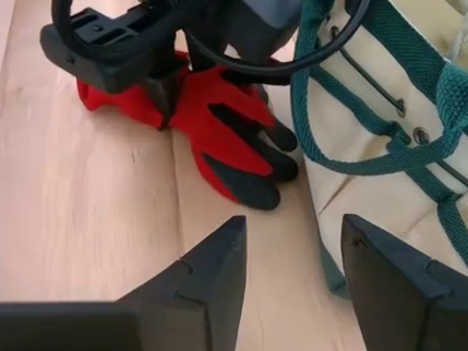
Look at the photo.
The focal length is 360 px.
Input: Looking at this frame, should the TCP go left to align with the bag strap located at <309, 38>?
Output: No.
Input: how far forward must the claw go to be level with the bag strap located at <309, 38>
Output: Roughly 11.2 cm.
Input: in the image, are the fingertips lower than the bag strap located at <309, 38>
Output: Yes.
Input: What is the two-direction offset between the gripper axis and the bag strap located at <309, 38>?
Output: Right: 1.5 cm, then up: 5.4 cm.
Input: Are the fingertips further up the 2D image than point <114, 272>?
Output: Yes.
